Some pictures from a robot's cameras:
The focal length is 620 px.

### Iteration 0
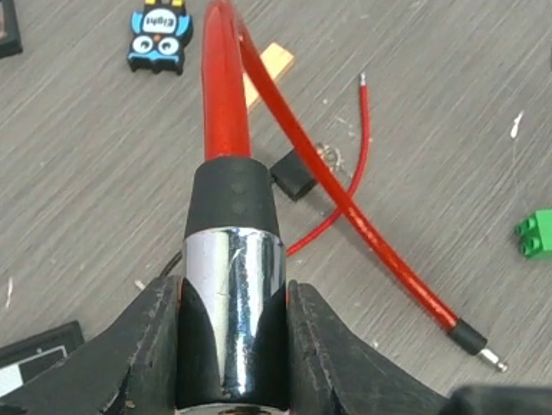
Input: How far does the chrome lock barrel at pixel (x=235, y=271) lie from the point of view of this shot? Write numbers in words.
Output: fourteen centimetres
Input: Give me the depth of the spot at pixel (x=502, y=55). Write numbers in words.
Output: fifty-seven centimetres

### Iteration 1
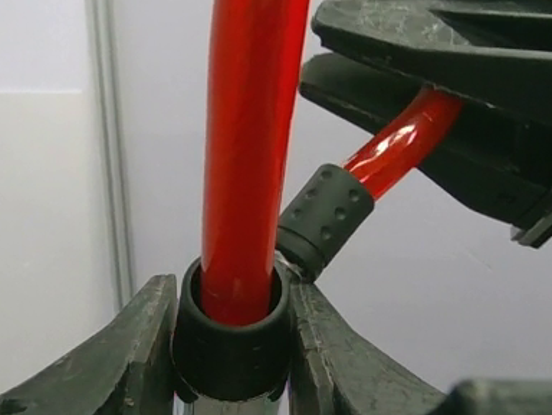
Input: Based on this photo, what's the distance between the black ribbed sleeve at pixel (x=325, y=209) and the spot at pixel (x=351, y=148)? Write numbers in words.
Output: seventy-four centimetres
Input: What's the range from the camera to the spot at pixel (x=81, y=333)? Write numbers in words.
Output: ninety-nine centimetres

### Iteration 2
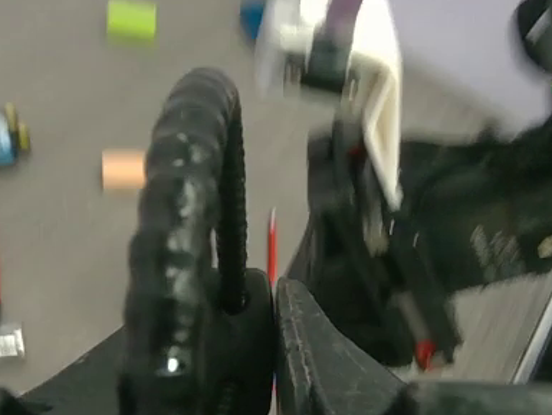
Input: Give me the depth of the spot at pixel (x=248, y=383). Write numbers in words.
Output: twelve centimetres
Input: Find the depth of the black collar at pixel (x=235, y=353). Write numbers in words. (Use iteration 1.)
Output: eleven centimetres
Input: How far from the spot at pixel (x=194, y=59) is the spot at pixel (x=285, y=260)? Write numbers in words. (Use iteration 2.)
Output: twenty-seven centimetres
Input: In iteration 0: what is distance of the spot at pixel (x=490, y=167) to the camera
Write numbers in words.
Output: fifty-three centimetres
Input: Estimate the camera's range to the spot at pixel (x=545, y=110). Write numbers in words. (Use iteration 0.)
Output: fifty-five centimetres
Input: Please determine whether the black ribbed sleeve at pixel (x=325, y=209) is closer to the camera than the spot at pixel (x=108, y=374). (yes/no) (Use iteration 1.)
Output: no
